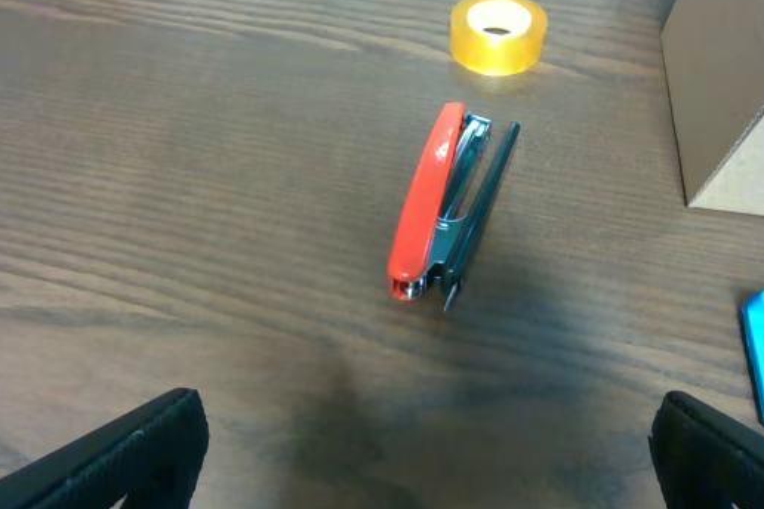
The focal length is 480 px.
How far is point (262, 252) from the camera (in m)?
0.21
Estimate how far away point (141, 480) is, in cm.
8.0
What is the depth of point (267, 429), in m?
0.18
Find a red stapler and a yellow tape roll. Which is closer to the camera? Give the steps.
Red stapler: pixel (437, 240), depth ~ 19.7 cm
Yellow tape roll: pixel (499, 21), depth ~ 28.1 cm
Compare the depths: 19.7 < 28.1
Closer to the camera: red stapler
